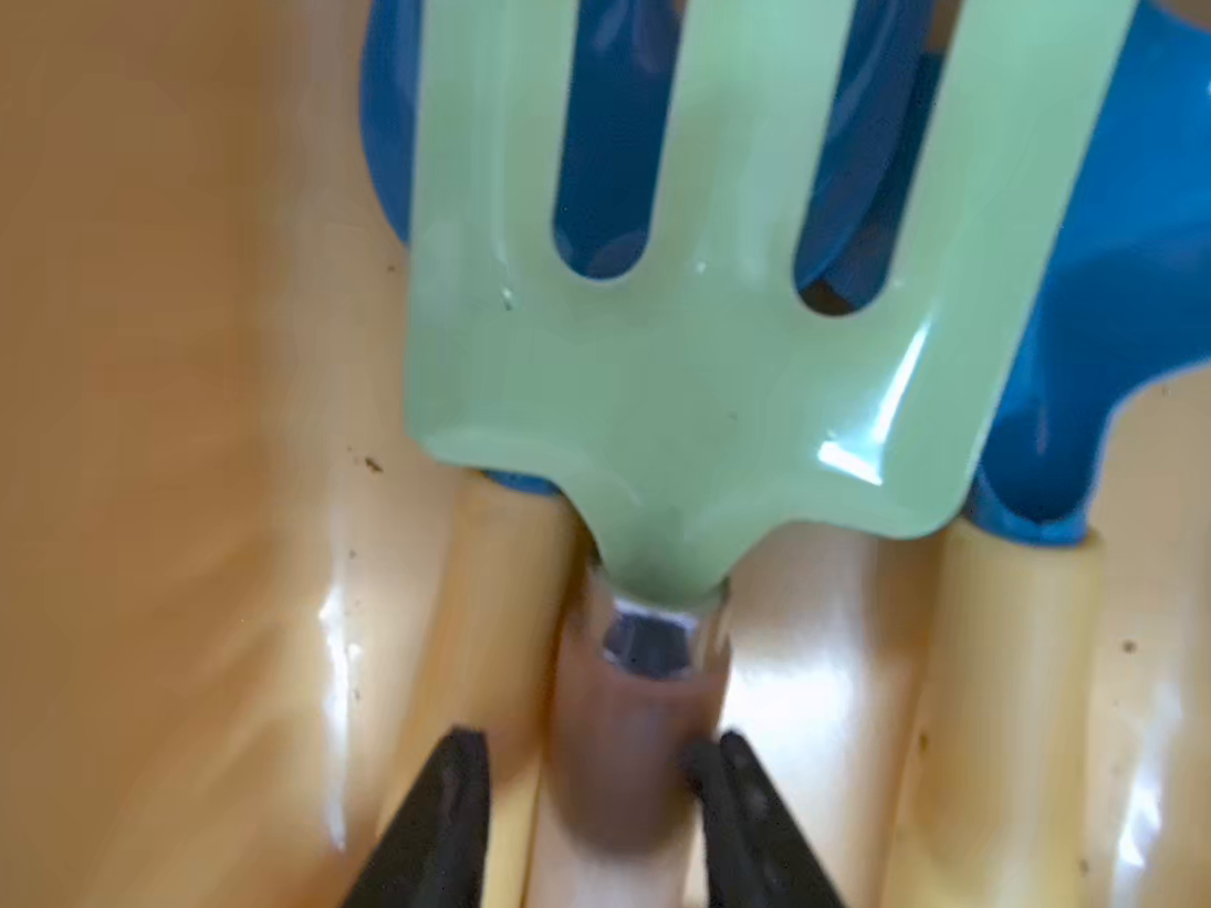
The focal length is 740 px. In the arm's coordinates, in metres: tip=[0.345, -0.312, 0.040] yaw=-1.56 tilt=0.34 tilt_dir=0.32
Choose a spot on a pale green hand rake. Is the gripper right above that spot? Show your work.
Pale green hand rake: at (699, 404)
Where the gripper would land: (595, 771)
Gap right in the picture: about 0.012 m
Gap up in the picture: about 0.044 m
Picture right, in the arm's axes = (cos(yaw), sin(yaw)) = (cos(-1.56), sin(-1.56)) = (0.011, -1.000)
Picture up, in the arm's axes = (-sin(yaw), cos(yaw)) = (1.000, 0.011)
Move = gap right * picture right + gap up * picture up = 0.012 * (0.011, -1.000) + 0.044 * (1.000, 0.011) = (0.044, -0.012) m
Goal = tip + move = (0.345, -0.312) + (0.044, -0.012) = (0.389, -0.324) m
Distance to move = sqrt(0.044^2 + (-0.012)^2) = 0.046 m
Lined up (within 0.02 m)? 0.046 >= 0.02, so no
